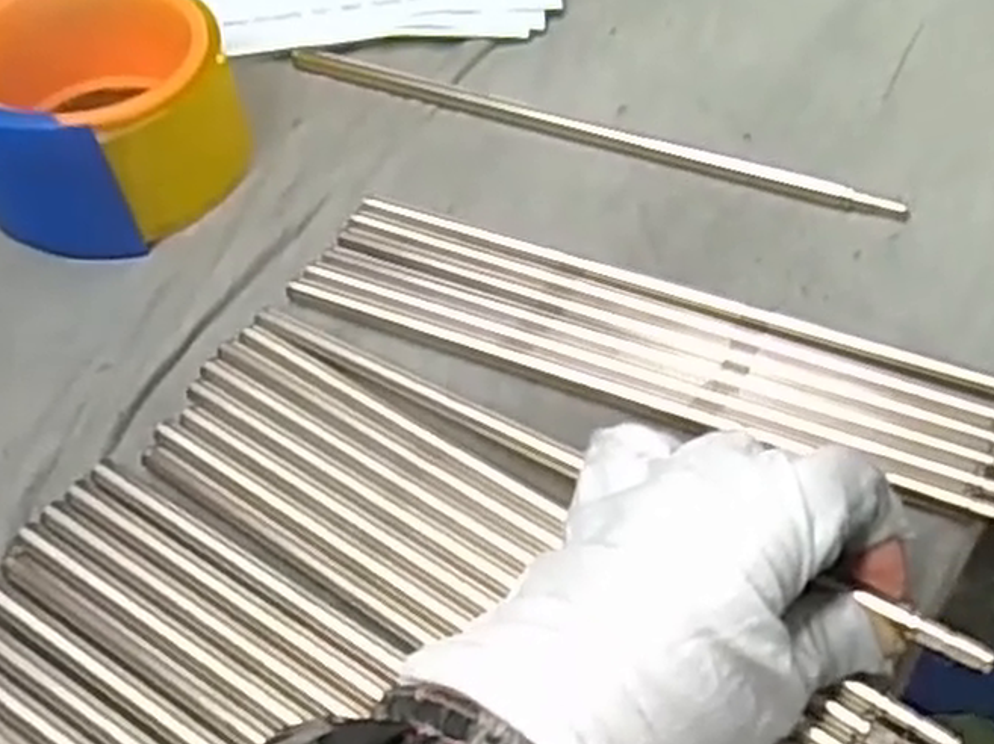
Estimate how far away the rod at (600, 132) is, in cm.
41.2
